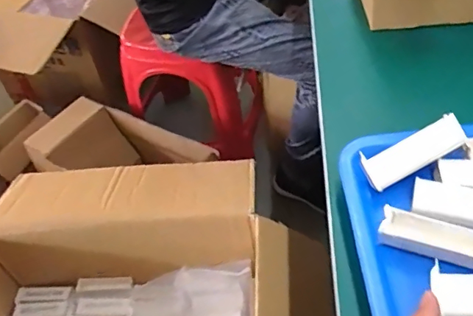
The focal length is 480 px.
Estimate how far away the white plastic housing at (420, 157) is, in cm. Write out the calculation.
Endpoints: (365, 174), (463, 130)
True span ≈ 10.5 cm
Apparent span = √((463 - 365)² + (174 - 130)²) = 107 px
Depth = focal length · true span / apparent span = 480 · 10.5 / 107 = 47.1 cm
